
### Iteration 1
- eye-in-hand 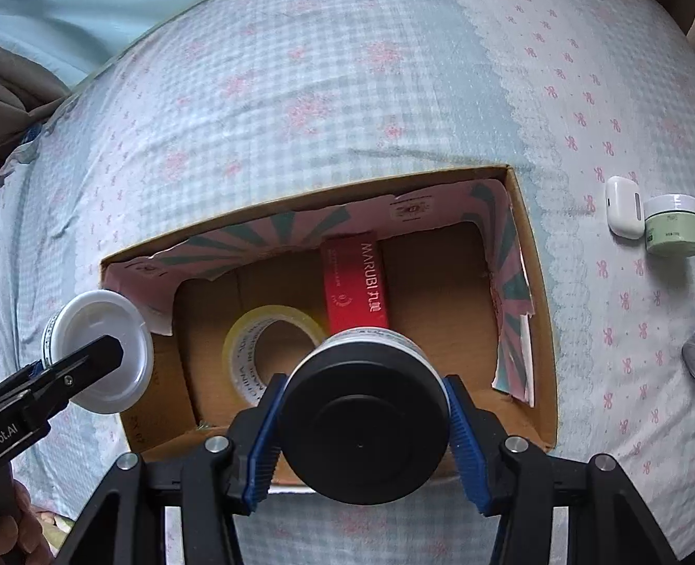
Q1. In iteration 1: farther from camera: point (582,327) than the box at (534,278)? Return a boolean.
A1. true

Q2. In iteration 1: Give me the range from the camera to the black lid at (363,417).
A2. Looks like 82 millimeters.


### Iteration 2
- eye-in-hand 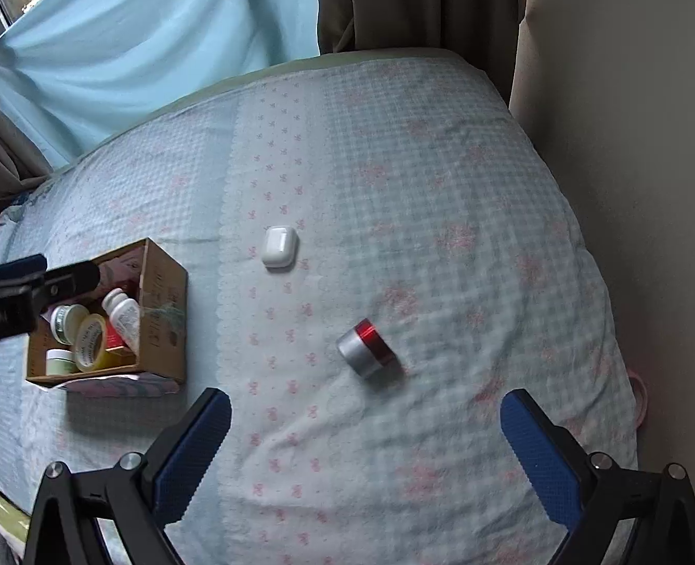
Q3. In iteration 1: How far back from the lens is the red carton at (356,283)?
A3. Estimated at 229 millimeters.


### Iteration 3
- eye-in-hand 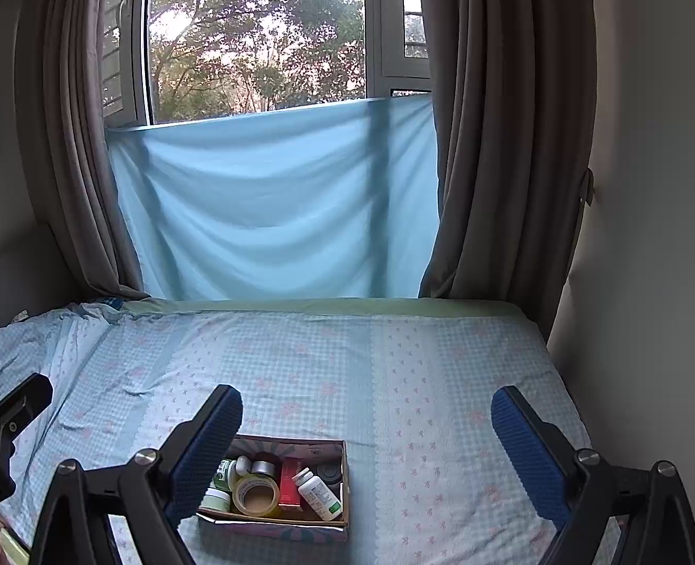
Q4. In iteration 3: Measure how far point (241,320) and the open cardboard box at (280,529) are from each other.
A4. Around 682 millimeters.

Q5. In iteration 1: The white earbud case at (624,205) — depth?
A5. Estimated at 203 millimeters.

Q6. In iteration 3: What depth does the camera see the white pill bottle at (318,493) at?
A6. Looks like 479 millimeters.

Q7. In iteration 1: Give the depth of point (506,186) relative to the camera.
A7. I'd estimate 161 millimeters.

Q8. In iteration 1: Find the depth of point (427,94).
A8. It's 265 millimeters away.

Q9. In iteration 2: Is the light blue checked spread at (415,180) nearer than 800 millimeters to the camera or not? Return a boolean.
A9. true

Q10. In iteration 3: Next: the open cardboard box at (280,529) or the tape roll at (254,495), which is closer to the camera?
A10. The open cardboard box, it seems.

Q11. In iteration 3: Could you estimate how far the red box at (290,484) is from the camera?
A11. The depth is 520 millimeters.

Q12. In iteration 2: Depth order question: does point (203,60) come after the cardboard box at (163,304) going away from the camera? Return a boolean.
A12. true

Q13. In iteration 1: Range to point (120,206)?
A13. Roughly 348 millimeters from the viewpoint.

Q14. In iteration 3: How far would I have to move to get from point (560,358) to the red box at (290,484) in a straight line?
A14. 973 millimeters

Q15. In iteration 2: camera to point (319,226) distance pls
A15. Roughly 428 millimeters from the viewpoint.

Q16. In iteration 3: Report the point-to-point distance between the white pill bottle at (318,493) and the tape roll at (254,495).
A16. It's about 157 millimeters.

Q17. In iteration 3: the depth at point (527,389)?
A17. 696 millimeters, roughly.

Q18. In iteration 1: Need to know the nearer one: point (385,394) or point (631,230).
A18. The closer one is point (385,394).

